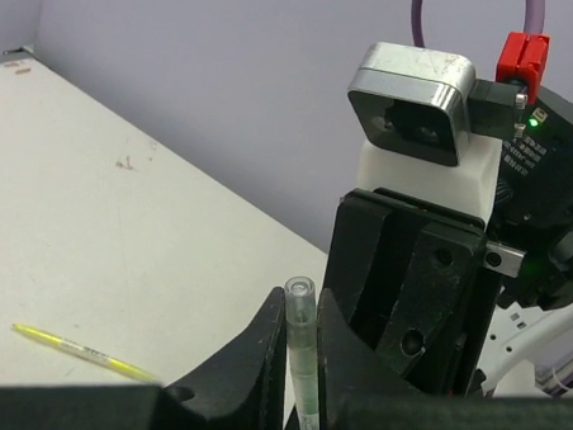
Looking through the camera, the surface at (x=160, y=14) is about 77.9 cm away.
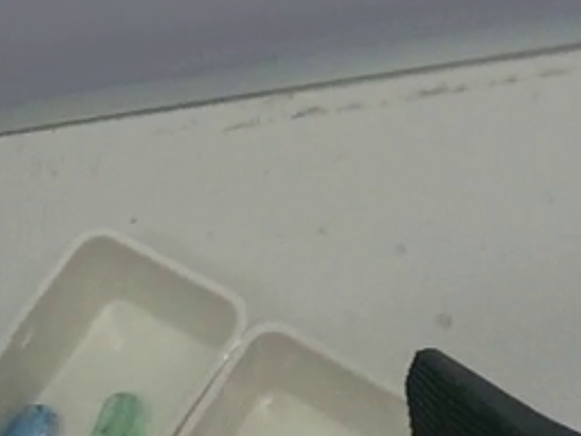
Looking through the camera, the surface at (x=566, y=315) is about 45.9 cm away.
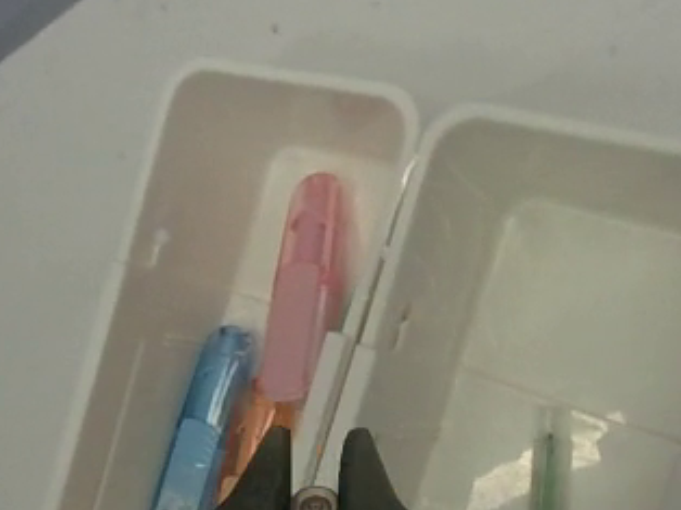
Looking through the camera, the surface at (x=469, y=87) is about 30.1 cm away.
